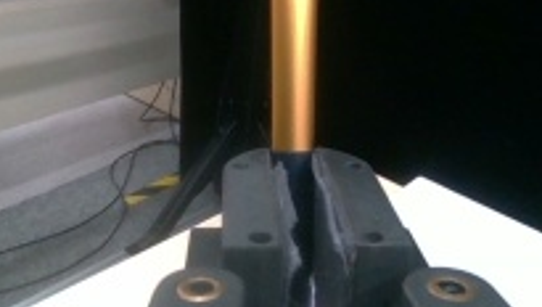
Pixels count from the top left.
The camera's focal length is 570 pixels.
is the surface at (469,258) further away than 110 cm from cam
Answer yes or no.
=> no
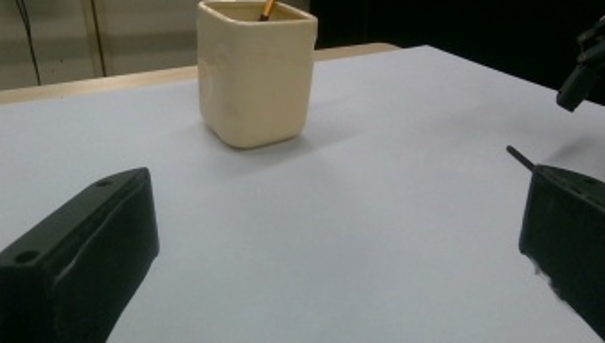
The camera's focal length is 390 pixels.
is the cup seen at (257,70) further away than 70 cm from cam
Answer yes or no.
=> no
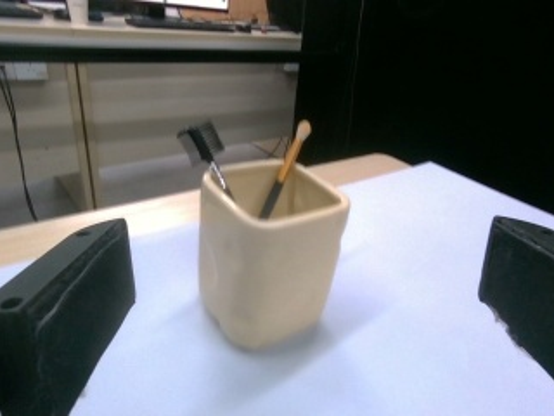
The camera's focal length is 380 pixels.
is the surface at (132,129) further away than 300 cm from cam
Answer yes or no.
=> no
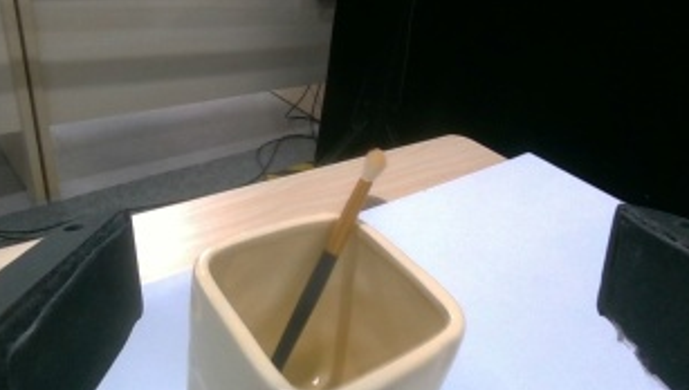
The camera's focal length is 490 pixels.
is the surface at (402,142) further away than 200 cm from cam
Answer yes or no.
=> no
